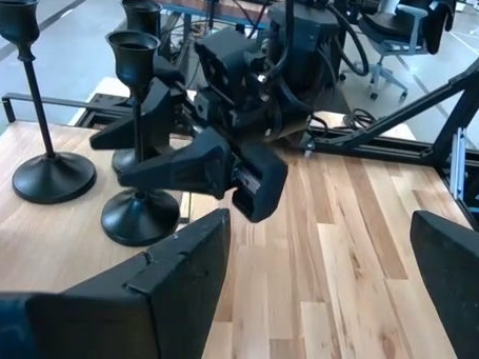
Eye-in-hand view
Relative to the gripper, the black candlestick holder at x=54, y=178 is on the left.
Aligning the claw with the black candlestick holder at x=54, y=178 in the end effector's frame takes 0.234 meters left and 0.058 meters down.
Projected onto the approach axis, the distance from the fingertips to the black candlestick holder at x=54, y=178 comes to 0.199 meters.
